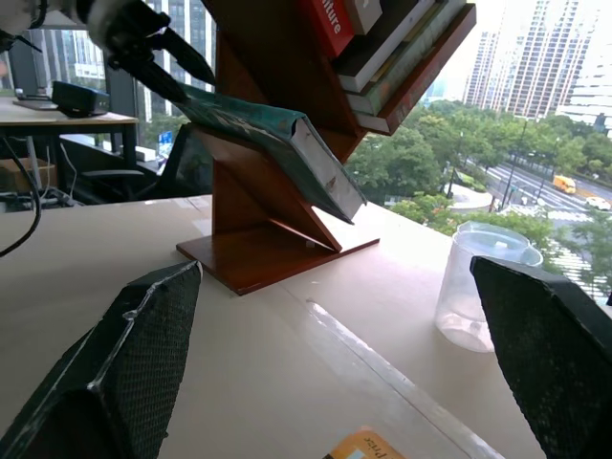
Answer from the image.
Q1. Compare the point at (251, 143) with the point at (422, 402): which one is closer to the camera? Reply in plain English.
A1. Of the point at (251, 143) and the point at (422, 402), the camera is closer to the point at (422, 402).

Q2. Compare the point at (331, 85) with the point at (110, 445): which one is closer to the camera? Reply in plain English.
A2. Of the point at (331, 85) and the point at (110, 445), the camera is closer to the point at (110, 445).

Q3. Compare the point at (202, 57) with the point at (109, 337): which one is closer to the camera? Reply in plain English.
A3. Of the point at (202, 57) and the point at (109, 337), the camera is closer to the point at (109, 337).

Q4. Would the point at (146, 32) be more than 76 centimeters from the camera in this shot? Yes or no?
A4. no

